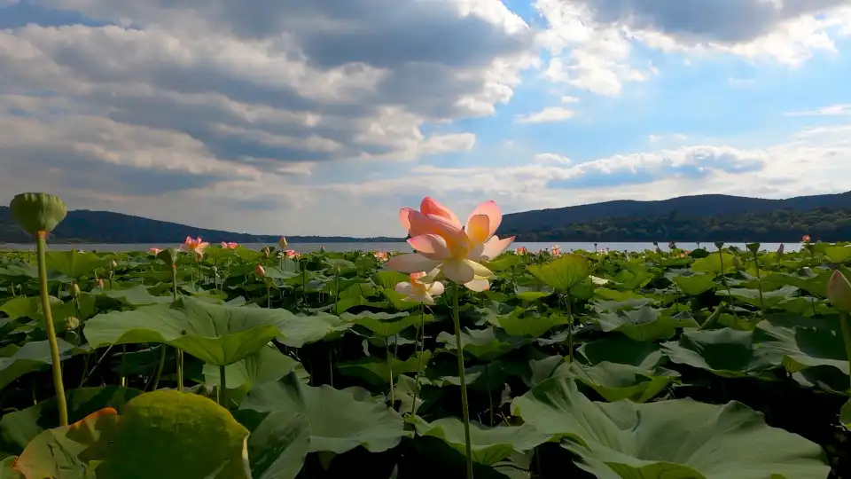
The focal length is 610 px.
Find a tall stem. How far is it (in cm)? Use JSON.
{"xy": [50, 328], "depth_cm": 85.4}
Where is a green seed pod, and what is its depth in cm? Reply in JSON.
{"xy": [38, 211], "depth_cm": 93.0}
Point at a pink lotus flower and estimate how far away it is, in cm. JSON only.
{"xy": [451, 242], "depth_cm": 104.3}
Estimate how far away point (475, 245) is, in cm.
106.1
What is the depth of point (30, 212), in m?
0.924
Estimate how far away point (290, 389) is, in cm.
137.5
